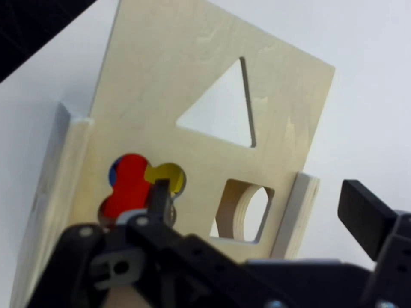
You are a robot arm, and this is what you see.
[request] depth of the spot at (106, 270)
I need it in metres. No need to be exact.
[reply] Depth: 0.11 m.
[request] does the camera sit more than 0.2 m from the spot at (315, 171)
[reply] yes
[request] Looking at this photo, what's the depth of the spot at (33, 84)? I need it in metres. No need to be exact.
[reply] Close to 0.23 m.
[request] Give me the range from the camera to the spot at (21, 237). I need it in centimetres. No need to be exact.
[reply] I'd say 25 cm.
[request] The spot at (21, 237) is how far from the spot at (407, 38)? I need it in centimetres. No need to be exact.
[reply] The distance is about 49 cm.
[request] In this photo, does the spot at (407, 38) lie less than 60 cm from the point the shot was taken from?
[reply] yes
